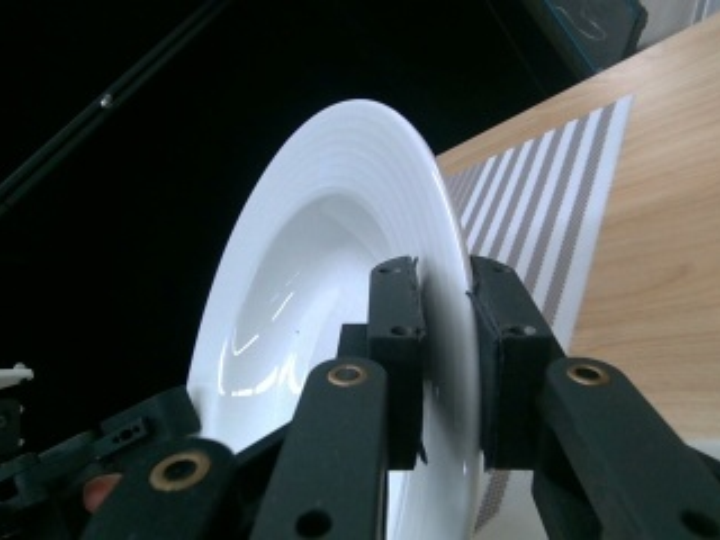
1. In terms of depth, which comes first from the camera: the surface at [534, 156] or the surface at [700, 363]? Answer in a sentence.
It looks like the surface at [700, 363] is nearer.
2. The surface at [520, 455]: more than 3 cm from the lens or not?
yes
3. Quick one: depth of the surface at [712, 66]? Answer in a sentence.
The surface at [712, 66] sits about 30.9 cm away.
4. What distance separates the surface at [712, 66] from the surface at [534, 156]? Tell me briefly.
About 14.2 cm, straight-line.
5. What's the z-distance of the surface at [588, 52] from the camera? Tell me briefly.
Somewhere near 142.2 cm.
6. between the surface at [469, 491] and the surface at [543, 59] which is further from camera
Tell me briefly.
Probably the surface at [543, 59].
